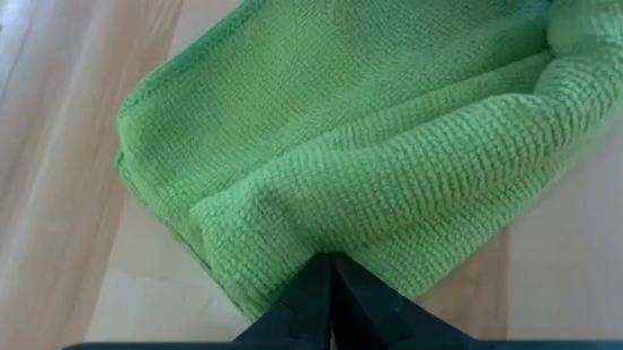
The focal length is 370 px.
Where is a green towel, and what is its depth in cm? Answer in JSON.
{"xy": [358, 127], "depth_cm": 11.9}
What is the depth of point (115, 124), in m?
0.146
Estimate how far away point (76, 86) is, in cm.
15.4
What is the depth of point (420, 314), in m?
0.067
